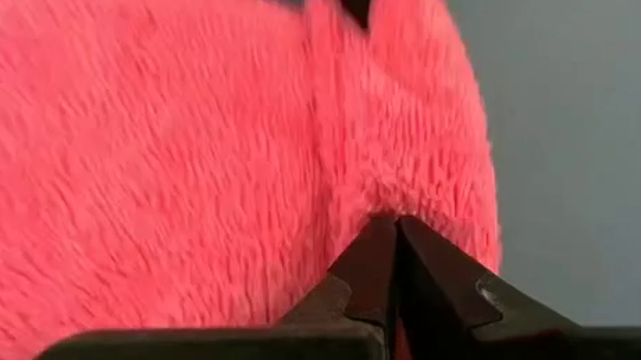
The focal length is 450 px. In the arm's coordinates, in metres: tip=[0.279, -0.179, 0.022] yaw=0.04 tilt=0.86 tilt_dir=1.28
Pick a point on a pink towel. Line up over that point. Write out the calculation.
Pink towel: pixel (164, 135)
Going straight down, the gripper lands at: (366, 256)
Gap right in the picture ≈ -0.056 m
Gap up in the picture ≈ 0.024 m
Picture right, in the arm's axes = (cos(yaw), sin(yaw)) = (cos(0.04), sin(0.04)) = (0.999, 0.040)
Picture up, in the arm's axes = (-sin(yaw), cos(yaw)) = (-0.040, 0.999)
Move = gap right × picture right + gap up × picture up = -0.056 × (0.999, 0.040) + 0.024 × (-0.040, 0.999) = (-0.057, 0.022) m
Goal = tip + move = (0.279, -0.179) + (-0.057, 0.022) = (0.222, -0.157) m
Length of the move = √((-0.057)² + 0.022²) = 0.061 m
Already lined up (within 0.02 m)? 0.061 ≥ 0.02, so no
